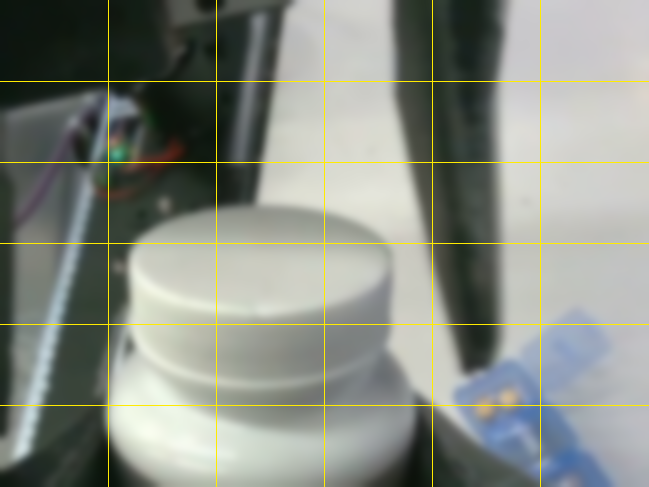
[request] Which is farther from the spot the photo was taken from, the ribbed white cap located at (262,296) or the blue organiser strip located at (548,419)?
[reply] the blue organiser strip
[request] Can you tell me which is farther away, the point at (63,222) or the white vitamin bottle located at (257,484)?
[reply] the point at (63,222)
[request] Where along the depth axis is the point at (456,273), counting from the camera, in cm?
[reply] 10.3 cm
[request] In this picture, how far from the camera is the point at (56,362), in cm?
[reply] 46.4 cm
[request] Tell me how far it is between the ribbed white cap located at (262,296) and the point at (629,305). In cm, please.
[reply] 35.0 cm
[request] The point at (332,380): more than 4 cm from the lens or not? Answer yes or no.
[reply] yes
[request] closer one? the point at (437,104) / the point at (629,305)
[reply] the point at (437,104)
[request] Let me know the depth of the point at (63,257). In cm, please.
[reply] 51.2 cm
